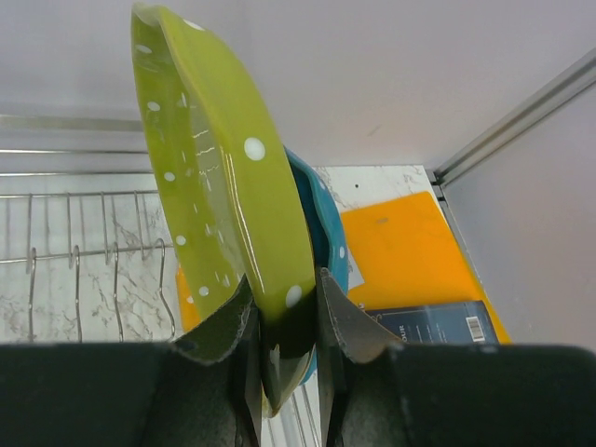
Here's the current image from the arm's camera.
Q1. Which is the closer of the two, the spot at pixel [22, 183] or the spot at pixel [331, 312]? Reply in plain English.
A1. Checking the spot at pixel [22, 183] against the spot at pixel [331, 312], the one with less depth is the spot at pixel [331, 312].

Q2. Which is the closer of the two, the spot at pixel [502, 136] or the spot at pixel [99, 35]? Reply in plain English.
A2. Checking the spot at pixel [502, 136] against the spot at pixel [99, 35], the one with less depth is the spot at pixel [99, 35].

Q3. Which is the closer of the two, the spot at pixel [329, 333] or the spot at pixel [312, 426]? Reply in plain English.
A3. Checking the spot at pixel [329, 333] against the spot at pixel [312, 426], the one with less depth is the spot at pixel [329, 333].

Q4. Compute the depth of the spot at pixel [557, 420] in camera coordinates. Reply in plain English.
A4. The distance from the camera to the spot at pixel [557, 420] is 3.0 cm.

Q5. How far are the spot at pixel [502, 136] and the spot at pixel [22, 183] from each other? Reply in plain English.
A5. From the spot at pixel [502, 136] to the spot at pixel [22, 183] it is 60.2 cm.

